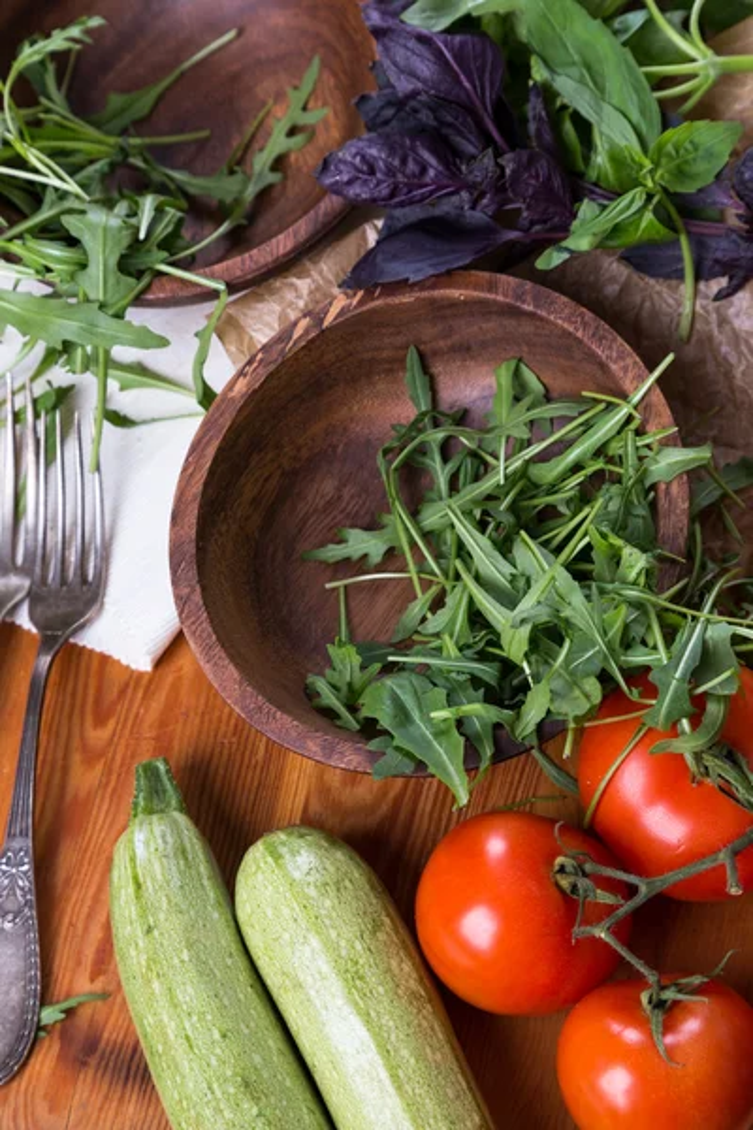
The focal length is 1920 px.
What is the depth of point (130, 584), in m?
0.701
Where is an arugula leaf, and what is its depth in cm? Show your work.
Pixel: (149, 95)
Opposite edges: (98, 129), (236, 31)
Span in pixels = √((236 - 98)² + (129 - 31)²) = 169 px
True span ≈ 6.5 cm
Depth = focal length × true span / span in pixels = 1920 × 6.5 / 169 = 73.8 cm
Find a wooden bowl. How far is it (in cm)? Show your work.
Pixel: (334, 481)
Opposite edges: (194, 650), (526, 285)
Span in pixels = √((526 - 194)² + (650 - 285)²) = 493 px
True span ≈ 17.0 cm
Depth = focal length × true span / span in pixels = 1920 × 17.0 / 493 = 66.2 cm
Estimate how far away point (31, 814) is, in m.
0.680
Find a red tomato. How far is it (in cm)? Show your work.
Pixel: (511, 916)
Opposite edges: (462, 823), (560, 1008)
Span in pixels = √((560 - 462)² + (1008 - 823)²) = 209 px
True span ≈ 6.7 cm
Depth = focal length × true span / span in pixels = 1920 × 6.7 / 209 = 61.6 cm
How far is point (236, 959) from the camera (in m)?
0.646
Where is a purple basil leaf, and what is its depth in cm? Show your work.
Pixel: (426, 245)
Opposite edges: (345, 279), (514, 232)
Span in pixels = √((514 - 345)² + (279 - 232)²) = 175 px
True span ≈ 5.9 cm
Depth = focal length × true span / span in pixels = 1920 × 5.9 / 175 = 64.7 cm
